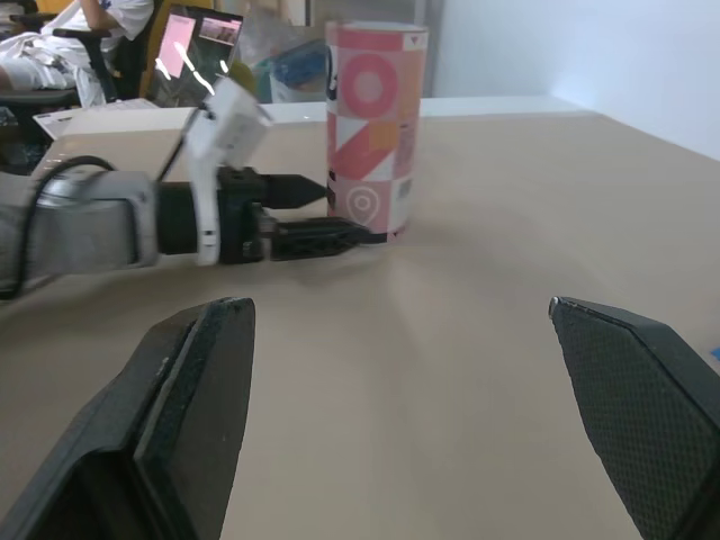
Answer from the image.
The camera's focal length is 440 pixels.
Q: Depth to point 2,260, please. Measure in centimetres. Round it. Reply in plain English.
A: The range from the camera to point 2,260 is 24 centimetres.
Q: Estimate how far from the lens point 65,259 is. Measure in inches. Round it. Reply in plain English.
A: The range from the camera to point 65,259 is 10 inches.
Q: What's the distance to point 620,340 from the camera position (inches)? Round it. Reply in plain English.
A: From where the picture was taken, point 620,340 is about 3 inches away.
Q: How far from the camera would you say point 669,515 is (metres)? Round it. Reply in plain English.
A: Point 669,515 is at a depth of 0.06 metres.
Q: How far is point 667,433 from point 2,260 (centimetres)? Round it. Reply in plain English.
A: The actual distance between point 667,433 and point 2,260 is close to 30 centimetres.
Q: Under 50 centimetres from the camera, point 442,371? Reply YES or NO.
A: YES
